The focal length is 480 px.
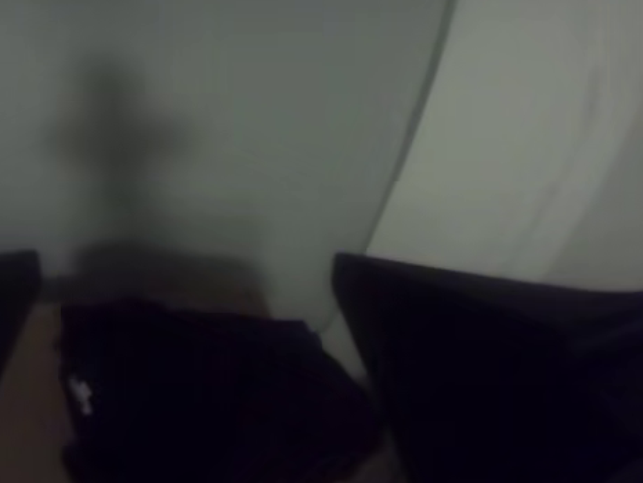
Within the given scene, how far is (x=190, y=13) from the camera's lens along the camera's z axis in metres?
0.525

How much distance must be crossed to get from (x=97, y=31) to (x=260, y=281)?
1.942ft

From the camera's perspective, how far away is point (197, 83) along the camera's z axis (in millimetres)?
598

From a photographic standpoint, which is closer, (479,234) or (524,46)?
(524,46)

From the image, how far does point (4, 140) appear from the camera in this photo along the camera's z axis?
1.718 feet

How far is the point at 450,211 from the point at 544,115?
1.049 feet

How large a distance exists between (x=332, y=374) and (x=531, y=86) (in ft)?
2.500

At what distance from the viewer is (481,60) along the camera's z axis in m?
0.804

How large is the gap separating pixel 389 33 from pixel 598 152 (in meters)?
0.979

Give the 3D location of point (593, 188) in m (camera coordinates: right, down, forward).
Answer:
(0.954, -0.120, 1.442)

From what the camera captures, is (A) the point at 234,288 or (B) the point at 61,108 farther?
(A) the point at 234,288

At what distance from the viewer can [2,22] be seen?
0.419 metres

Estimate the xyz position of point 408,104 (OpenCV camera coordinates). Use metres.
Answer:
(0.158, -0.228, 0.795)

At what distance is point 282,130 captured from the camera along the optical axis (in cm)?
71.7

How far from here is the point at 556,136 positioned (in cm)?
109.3

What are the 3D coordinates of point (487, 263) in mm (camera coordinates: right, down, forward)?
(498, 82, 1363)

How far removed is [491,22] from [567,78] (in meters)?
0.350

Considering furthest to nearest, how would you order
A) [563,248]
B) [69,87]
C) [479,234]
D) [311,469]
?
1. [563,248]
2. [479,234]
3. [69,87]
4. [311,469]

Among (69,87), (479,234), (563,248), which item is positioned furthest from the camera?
(563,248)

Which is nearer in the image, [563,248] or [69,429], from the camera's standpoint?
[69,429]

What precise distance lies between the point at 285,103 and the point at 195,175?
0.176 meters

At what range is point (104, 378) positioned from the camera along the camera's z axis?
16.30 inches

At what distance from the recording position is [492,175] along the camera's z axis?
105.9 centimetres
